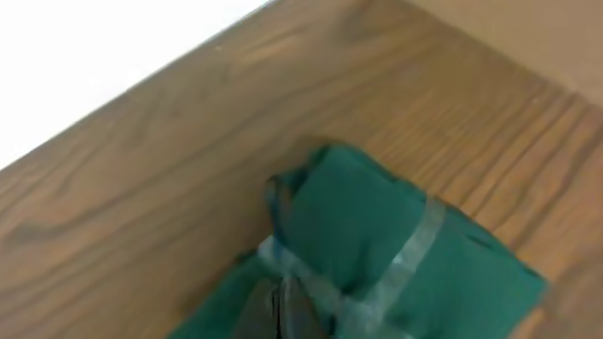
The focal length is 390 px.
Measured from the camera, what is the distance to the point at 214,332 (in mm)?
226

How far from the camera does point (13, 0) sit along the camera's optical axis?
234 millimetres

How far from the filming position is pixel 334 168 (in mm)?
245

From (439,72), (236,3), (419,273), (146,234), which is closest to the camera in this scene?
(419,273)

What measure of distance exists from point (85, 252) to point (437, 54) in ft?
1.019

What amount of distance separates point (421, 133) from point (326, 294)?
0.144 metres

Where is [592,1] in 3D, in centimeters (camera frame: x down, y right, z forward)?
(-10.8, 18.7, 26.0)

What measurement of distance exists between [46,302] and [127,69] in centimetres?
18.8

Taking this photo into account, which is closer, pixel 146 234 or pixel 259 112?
pixel 146 234

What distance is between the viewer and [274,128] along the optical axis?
30.4cm

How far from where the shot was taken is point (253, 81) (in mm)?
331

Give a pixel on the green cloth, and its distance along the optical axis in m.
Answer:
(402, 251), 0.214 m

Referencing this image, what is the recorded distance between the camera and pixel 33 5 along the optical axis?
0.799ft

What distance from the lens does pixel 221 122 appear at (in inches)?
12.27

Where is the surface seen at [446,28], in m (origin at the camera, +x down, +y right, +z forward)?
(-0.123, 0.126, 0.345)

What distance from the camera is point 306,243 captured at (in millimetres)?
226

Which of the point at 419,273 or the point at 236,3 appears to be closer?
the point at 419,273

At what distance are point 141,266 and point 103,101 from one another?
15.4cm
